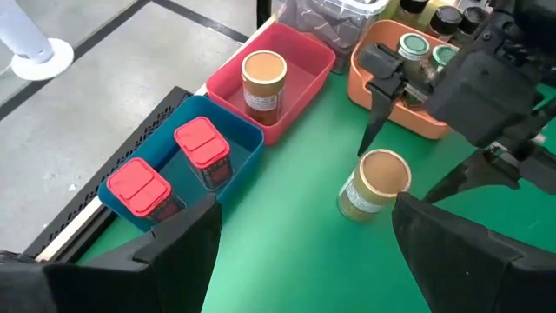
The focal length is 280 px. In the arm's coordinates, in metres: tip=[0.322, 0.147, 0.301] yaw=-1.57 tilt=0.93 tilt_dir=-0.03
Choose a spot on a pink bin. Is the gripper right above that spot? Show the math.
Pink bin: pixel (309, 52)
Going straight down, the gripper lands at: (279, 302)
Offset right in the picture: about 0.048 m
Offset up in the picture: about 0.376 m
Picture right, in the arm's axes = (cos(yaw), sin(yaw)) = (cos(-1.57), sin(-1.57)) = (0.001, -1.000)
Picture up, in the arm's axes = (-sin(yaw), cos(yaw)) = (1.000, 0.001)
Move = offset right * picture right + offset up * picture up = 0.048 * (0.001, -1.000) + 0.376 * (1.000, 0.001) = (0.376, -0.048) m
Goal = tip + move = (0.322, 0.147) + (0.376, -0.048) = (0.698, 0.099) m
Distance to move = sqrt(0.376^2 + (-0.048)^2) = 0.379 m
Lined up (within 0.02 m)? 0.379 >= 0.02, so no
